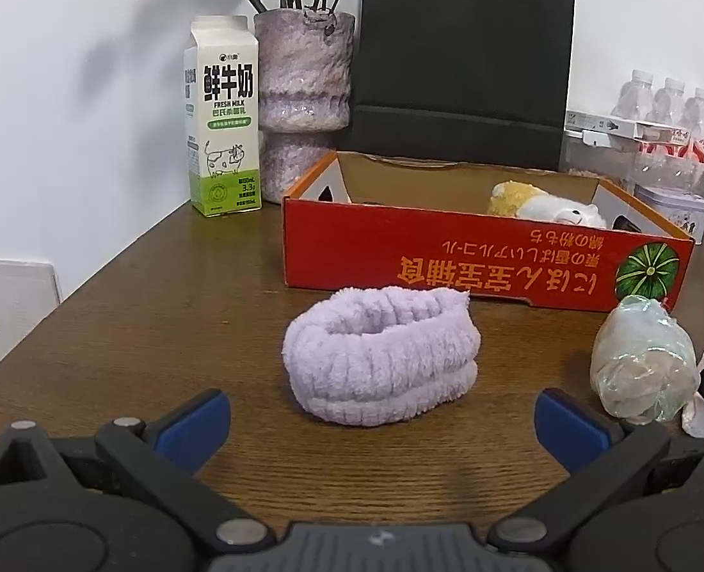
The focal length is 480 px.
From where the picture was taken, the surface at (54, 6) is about 57.8 centimetres away.
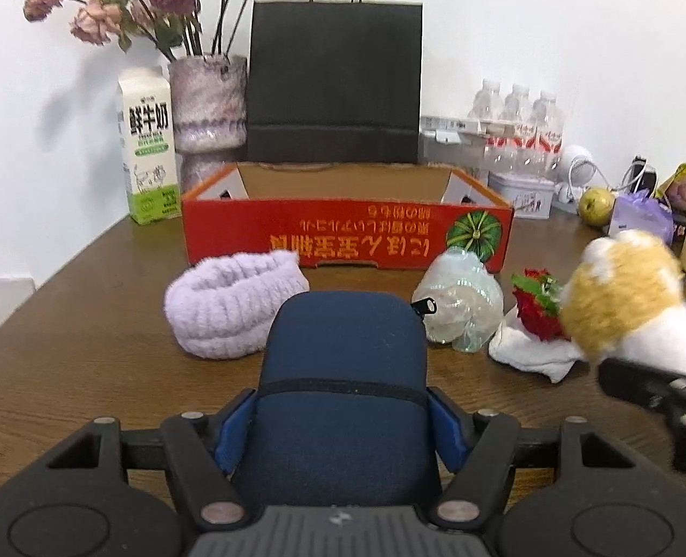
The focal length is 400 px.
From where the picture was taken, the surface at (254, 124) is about 55.4 centimetres away.
